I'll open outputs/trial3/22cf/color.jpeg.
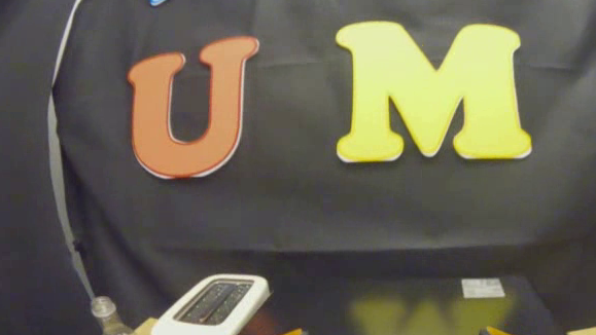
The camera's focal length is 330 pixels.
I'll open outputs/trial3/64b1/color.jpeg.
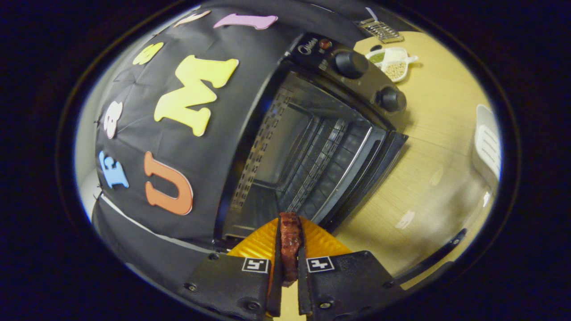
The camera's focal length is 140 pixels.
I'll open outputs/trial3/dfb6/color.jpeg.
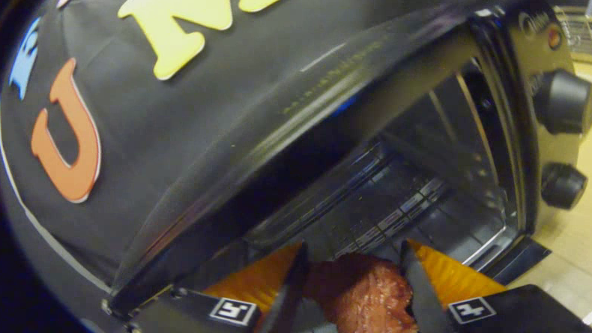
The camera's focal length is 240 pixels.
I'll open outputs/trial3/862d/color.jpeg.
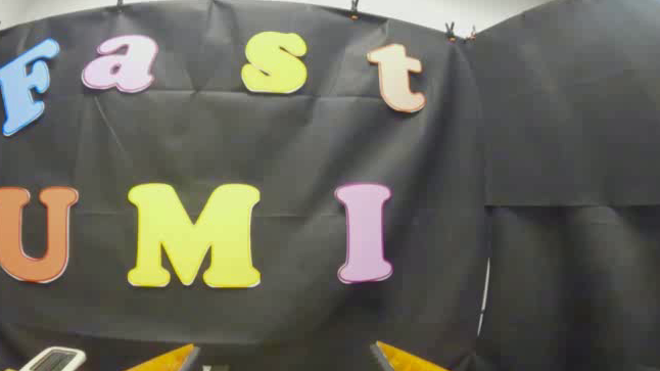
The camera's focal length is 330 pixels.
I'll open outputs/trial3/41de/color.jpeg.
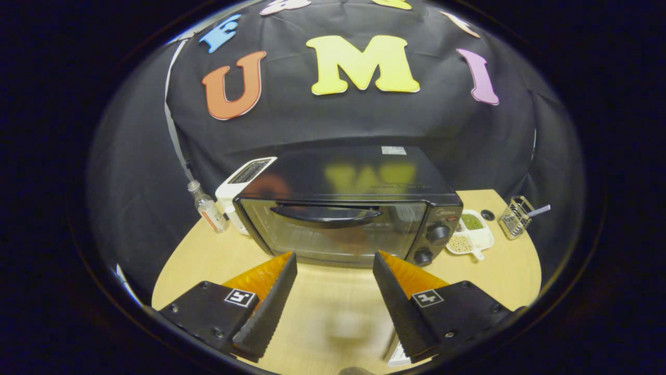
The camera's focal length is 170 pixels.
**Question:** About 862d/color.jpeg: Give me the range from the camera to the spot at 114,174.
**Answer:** 0.732 meters.

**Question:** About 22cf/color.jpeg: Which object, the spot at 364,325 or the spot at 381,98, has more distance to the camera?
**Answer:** The spot at 381,98.

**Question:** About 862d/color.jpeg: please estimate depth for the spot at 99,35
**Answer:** 0.751 meters.

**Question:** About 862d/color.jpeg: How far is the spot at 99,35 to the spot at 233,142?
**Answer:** 0.653 meters.

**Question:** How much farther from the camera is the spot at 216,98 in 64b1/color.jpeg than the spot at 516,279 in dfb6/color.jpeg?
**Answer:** 0.325 meters.

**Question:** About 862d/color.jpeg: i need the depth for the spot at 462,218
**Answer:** 0.910 meters.

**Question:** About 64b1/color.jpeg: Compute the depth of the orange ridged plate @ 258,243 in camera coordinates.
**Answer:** 0.083 meters.

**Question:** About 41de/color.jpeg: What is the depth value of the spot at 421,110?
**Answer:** 0.437 meters.

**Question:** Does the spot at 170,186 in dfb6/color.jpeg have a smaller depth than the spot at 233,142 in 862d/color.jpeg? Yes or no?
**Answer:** Yes.

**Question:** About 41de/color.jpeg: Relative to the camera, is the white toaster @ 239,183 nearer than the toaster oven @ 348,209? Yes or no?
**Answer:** No.

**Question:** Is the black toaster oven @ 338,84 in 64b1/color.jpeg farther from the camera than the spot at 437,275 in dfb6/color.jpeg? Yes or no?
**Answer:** Yes.

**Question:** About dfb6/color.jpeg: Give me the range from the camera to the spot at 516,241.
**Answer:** 0.108 meters.

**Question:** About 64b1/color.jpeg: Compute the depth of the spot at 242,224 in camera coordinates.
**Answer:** 0.209 meters.

